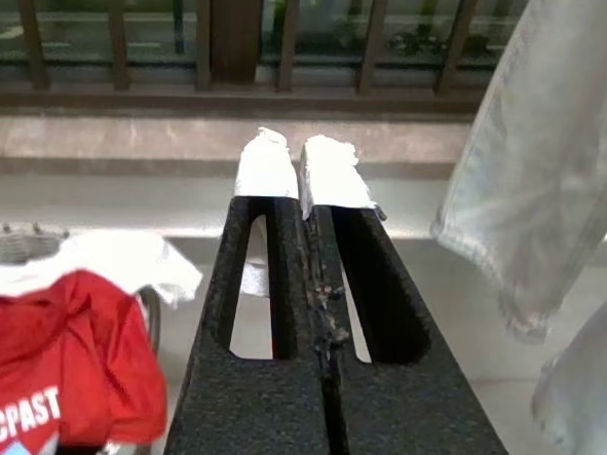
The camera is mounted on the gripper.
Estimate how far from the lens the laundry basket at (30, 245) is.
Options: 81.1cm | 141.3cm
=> 81.1cm
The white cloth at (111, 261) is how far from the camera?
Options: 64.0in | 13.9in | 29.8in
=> 29.8in
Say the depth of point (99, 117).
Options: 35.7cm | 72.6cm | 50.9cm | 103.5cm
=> 103.5cm
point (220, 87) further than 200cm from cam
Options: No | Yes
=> No
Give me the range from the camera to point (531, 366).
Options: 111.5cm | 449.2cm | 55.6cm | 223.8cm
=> 111.5cm
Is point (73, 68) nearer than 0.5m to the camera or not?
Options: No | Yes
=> No
